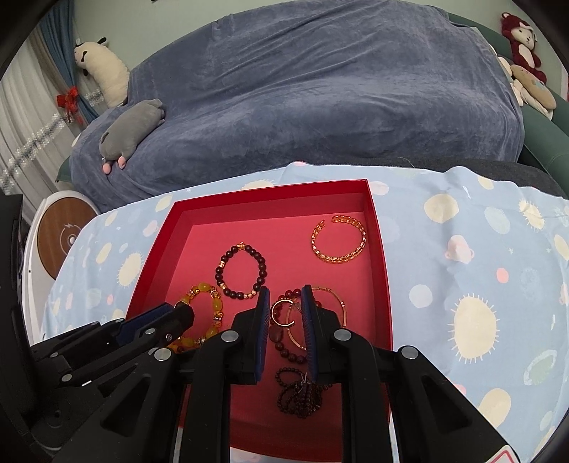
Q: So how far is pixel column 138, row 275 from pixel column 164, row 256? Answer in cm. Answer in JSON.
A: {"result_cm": 8.6}
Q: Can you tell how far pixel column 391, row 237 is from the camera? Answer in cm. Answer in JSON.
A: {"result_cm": 22.1}
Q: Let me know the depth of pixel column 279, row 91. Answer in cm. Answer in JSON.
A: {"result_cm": 74.3}
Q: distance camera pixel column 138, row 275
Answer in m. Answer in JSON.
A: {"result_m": 0.277}
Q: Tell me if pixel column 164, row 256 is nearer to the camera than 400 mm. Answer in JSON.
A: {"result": true}
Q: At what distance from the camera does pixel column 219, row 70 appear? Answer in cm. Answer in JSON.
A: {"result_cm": 84.9}
